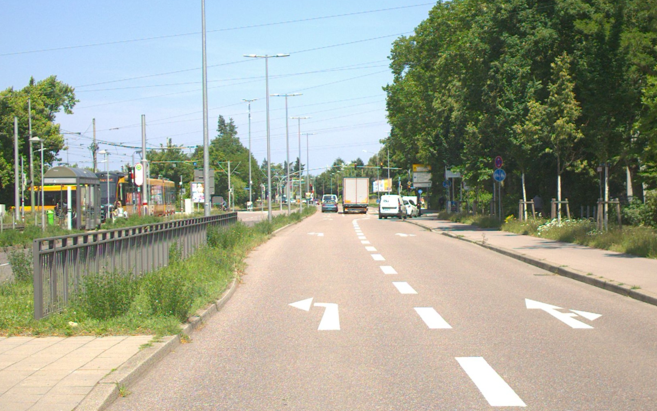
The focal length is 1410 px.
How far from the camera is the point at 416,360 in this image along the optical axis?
1304cm

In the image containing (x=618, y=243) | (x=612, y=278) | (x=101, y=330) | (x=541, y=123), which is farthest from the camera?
(x=541, y=123)

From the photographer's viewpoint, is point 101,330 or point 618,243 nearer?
point 101,330

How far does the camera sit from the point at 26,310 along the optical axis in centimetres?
1622

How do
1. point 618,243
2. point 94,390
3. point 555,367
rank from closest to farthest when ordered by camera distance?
1. point 94,390
2. point 555,367
3. point 618,243

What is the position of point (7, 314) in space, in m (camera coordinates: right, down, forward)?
(-3.52, 1.19, 15.49)

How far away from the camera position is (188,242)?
87.9 feet

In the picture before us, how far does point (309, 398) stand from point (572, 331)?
20.1ft

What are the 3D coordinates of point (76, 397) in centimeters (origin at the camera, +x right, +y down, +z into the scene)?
(-181, 137, 1013)

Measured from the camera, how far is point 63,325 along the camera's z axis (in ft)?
48.0

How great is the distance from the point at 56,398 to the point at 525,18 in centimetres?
5126

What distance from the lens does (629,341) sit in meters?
14.8

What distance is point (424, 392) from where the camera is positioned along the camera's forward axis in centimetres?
1096

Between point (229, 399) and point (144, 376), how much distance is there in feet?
3.36

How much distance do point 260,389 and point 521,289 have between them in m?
12.5

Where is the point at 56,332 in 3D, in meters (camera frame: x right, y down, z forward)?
(-2.76, 1.27, 14.27)

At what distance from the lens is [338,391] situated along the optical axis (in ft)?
36.0

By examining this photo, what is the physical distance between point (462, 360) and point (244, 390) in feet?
8.76

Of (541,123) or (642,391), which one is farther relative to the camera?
(541,123)

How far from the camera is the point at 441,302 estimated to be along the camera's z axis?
2011cm

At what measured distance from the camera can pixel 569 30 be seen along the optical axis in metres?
58.7

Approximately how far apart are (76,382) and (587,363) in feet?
15.6

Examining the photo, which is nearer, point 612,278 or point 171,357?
point 171,357
